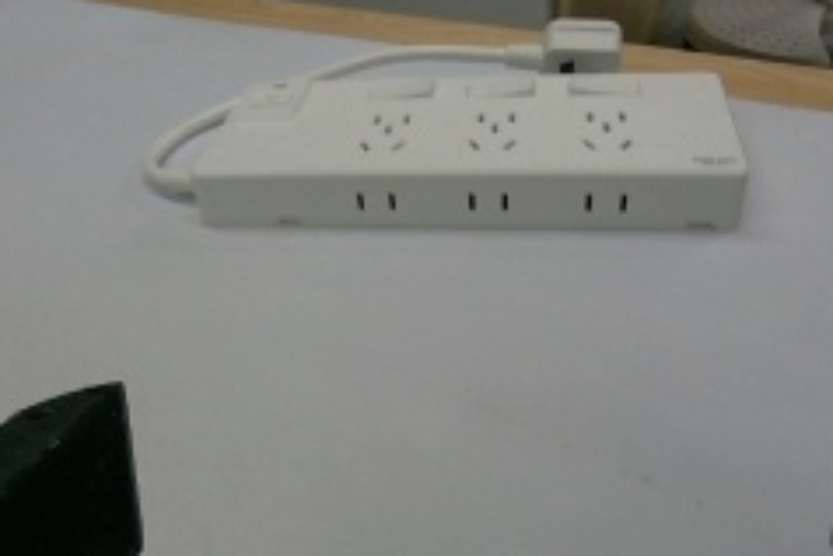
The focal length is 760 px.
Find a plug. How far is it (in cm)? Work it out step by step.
Pixel: (582, 40)
Edges: (544, 45), (621, 45)
Apparent span = 621 − 544 = 77 px
Physical span ≈ 3.5 cm
Depth = focal length × physical span ÷ apparent span = 760 × 3.5 ÷ 77 = 34.5 cm
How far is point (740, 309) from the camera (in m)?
0.250
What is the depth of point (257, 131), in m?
0.323
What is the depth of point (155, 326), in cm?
27.2
